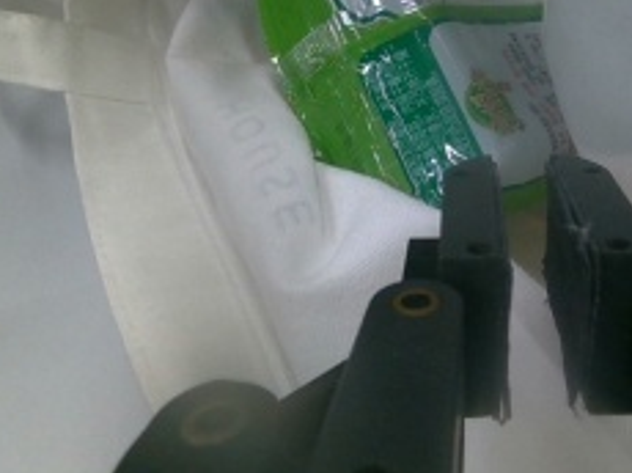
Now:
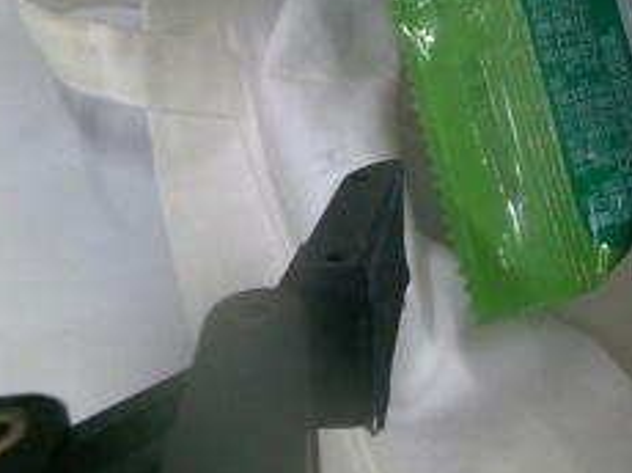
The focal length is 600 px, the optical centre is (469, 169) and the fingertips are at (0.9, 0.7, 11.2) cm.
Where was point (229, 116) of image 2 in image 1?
[148, 103]
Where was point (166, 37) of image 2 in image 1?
[86, 29]
